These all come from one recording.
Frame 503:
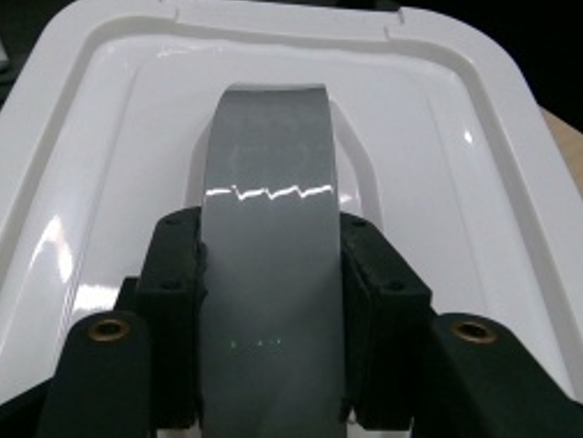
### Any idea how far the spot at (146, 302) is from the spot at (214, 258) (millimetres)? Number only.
21

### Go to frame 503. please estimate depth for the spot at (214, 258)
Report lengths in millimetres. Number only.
93

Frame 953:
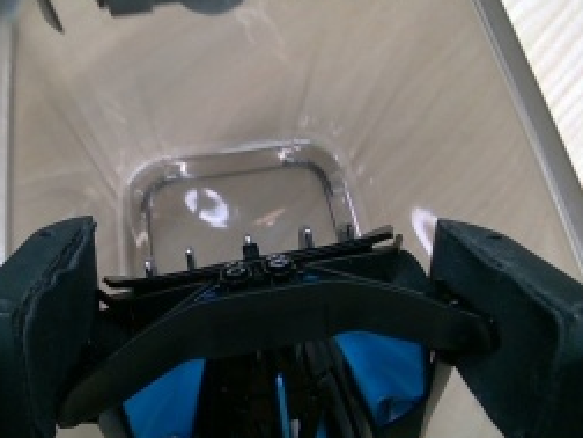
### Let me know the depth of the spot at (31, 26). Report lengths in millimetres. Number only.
160

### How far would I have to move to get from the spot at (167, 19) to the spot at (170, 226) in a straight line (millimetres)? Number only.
109

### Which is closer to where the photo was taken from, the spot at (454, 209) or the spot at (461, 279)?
spot at (461, 279)

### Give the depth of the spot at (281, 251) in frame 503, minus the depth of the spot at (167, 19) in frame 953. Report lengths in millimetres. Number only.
-104

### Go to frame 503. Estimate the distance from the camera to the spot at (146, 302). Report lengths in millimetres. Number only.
74

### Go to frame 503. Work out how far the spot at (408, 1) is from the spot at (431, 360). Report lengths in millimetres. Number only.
1616

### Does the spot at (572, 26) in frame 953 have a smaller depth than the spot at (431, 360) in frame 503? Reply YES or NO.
NO

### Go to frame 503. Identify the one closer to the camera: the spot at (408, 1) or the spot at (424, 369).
spot at (424, 369)

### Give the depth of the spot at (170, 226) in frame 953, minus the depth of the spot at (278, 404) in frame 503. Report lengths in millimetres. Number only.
178

